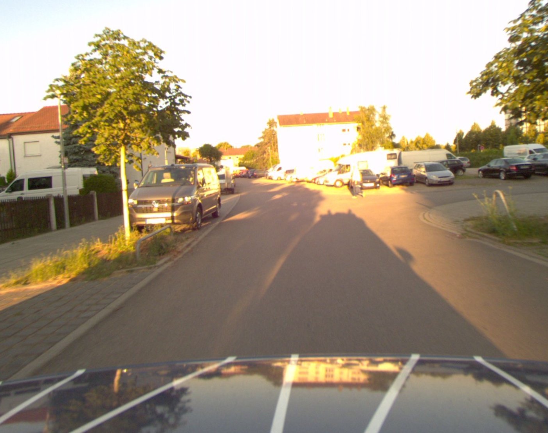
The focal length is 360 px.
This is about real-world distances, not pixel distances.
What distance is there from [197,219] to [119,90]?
4.70 meters

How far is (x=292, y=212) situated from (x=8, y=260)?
29.8 ft

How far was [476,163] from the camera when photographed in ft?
137

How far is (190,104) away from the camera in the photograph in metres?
7.86

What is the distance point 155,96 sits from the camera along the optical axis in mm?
7185

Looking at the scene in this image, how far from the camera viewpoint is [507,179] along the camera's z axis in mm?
22068

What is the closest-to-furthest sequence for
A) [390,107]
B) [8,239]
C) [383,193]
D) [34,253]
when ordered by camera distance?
[34,253] → [8,239] → [383,193] → [390,107]

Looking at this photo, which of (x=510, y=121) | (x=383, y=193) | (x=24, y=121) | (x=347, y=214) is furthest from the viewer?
(x=24, y=121)

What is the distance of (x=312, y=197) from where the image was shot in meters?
21.9

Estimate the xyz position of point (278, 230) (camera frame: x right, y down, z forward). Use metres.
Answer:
(0.18, 0.36, 10.53)

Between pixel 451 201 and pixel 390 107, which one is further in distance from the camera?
pixel 390 107

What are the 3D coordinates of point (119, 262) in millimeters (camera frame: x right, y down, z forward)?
(-2883, 823, 7091)

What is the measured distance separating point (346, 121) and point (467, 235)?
6381cm

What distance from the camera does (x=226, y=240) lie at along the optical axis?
933 cm

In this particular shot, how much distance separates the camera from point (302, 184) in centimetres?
3944

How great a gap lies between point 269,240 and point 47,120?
3239cm

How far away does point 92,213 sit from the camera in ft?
47.7

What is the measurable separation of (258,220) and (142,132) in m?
6.71

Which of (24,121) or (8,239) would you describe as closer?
(8,239)

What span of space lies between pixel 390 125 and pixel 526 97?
177 ft

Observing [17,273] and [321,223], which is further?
[321,223]

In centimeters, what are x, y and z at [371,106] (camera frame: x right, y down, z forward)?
(1702, -1899, 5879)

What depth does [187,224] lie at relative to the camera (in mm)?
9735
